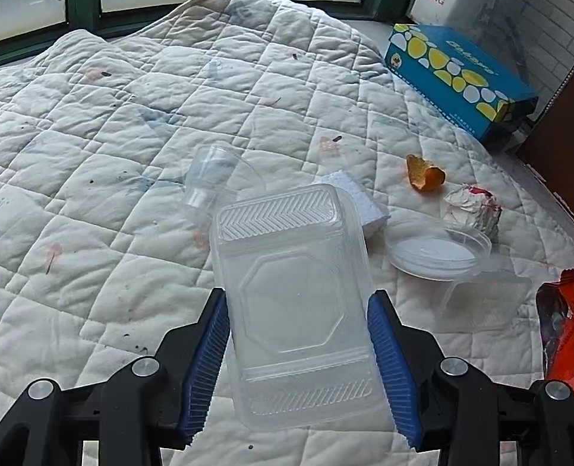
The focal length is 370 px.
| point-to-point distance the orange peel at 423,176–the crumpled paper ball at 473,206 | 0.07m |
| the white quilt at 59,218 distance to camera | 0.27m |
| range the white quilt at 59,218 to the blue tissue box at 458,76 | 0.51m |
